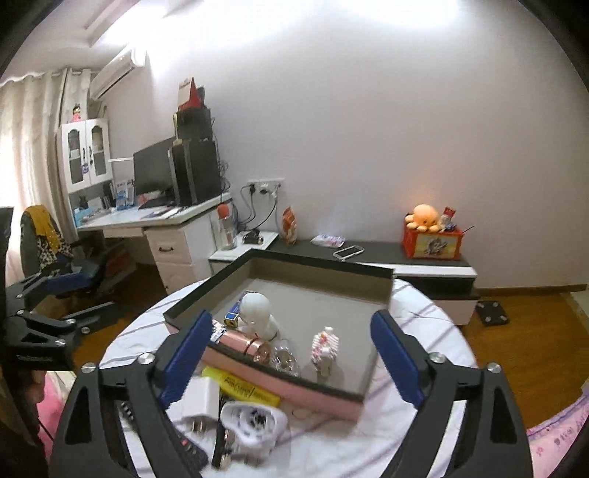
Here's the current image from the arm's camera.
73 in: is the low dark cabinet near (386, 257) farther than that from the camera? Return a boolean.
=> False
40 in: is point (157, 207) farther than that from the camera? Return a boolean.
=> True
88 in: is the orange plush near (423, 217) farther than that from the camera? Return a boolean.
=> False
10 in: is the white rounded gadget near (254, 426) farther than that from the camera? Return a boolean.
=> False
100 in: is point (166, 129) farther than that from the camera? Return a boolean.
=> False
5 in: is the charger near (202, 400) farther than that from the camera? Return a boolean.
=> True
